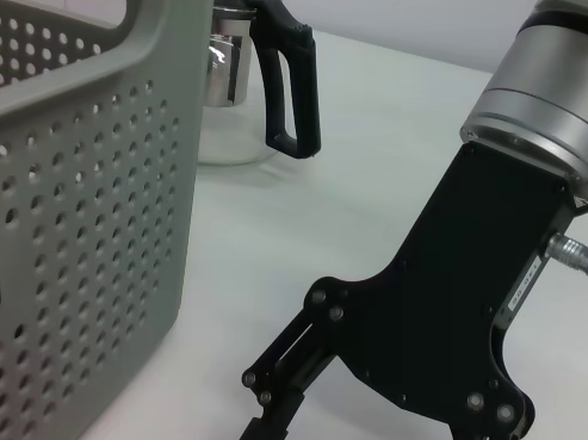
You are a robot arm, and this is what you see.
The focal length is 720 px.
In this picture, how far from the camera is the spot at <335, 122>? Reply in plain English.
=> The z-distance from the camera to the spot at <335, 122> is 25.0 inches.
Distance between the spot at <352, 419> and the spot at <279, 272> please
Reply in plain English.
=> From the spot at <352, 419> to the spot at <279, 272> it is 4.5 inches.
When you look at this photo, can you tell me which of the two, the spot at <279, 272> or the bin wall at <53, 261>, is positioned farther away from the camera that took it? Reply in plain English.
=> Out of the spot at <279, 272> and the bin wall at <53, 261>, the one further from the camera is the spot at <279, 272>.
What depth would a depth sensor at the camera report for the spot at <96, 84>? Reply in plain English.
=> Measured from the camera, the spot at <96, 84> is 9.0 inches away.
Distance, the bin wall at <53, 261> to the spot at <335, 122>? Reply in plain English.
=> Measured in 3D, the distance from the bin wall at <53, 261> to the spot at <335, 122> is 16.9 inches.
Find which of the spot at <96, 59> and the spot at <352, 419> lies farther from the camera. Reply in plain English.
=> Of the spot at <96, 59> and the spot at <352, 419>, the one farther from the camera is the spot at <352, 419>.
